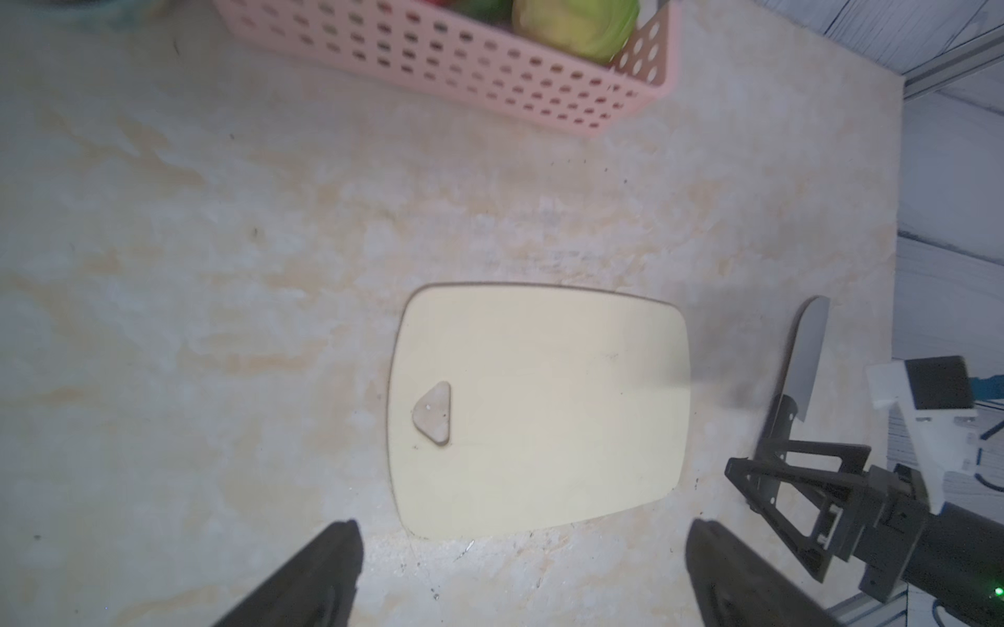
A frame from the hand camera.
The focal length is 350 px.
Prompt: how wide is the smooth cream cutting board located at (562, 367), more than 30 cm?
Response: No.

Prompt: Give the depth of the smooth cream cutting board located at (562, 367) relative to the camera. Give it in centimeters.
Response: About 30.6 cm.

